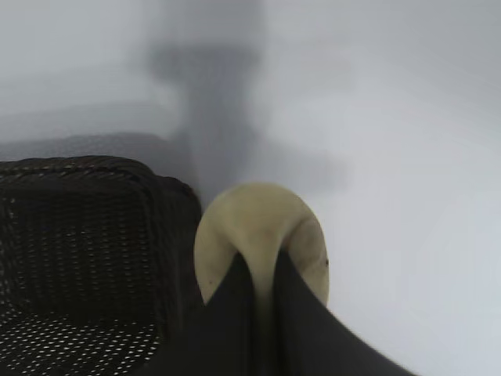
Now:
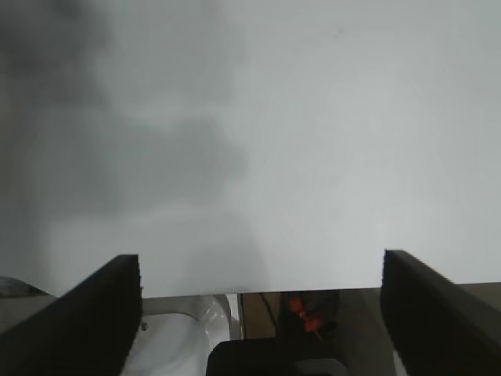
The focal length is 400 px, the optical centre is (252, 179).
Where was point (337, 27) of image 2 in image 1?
out of view
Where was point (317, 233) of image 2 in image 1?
out of view
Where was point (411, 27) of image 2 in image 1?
out of view
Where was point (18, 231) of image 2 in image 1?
out of view
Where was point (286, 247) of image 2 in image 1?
out of view
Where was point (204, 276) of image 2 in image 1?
out of view
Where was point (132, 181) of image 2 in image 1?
out of view
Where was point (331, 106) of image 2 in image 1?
out of view
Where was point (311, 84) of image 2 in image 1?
out of view
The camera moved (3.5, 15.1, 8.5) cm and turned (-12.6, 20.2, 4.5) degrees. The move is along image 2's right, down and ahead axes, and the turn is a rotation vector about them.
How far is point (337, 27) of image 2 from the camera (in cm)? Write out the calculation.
Match in image 1: out of view, so can't triangulate
Depth by eye: about 32.8 cm
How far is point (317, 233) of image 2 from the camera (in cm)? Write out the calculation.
Match in image 1: out of view, so can't triangulate
Depth by eye: about 37.9 cm
